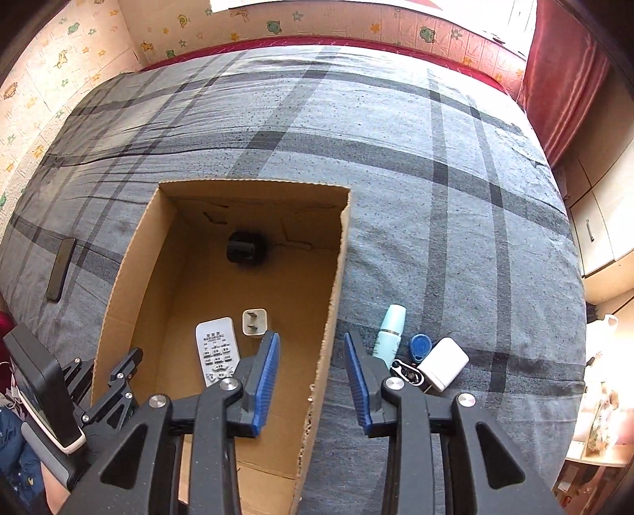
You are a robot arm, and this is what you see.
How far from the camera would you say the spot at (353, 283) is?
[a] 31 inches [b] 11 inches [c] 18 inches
[b]
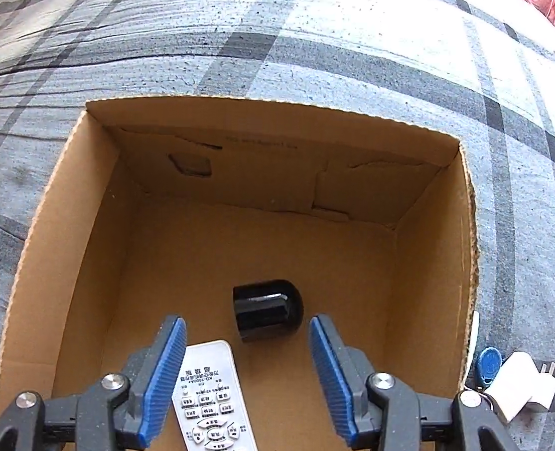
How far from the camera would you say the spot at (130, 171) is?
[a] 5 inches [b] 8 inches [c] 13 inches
[b]
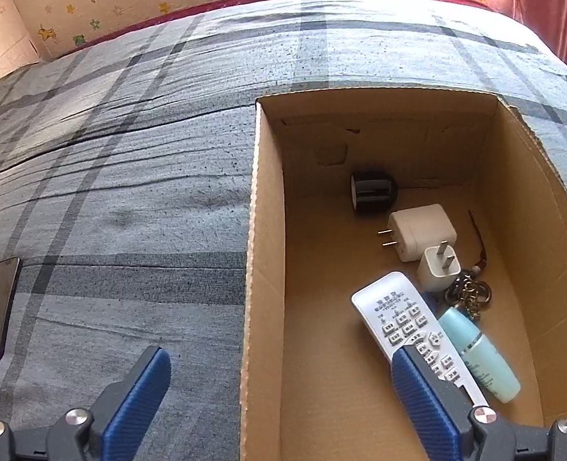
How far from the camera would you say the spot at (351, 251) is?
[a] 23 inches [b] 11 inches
[b]
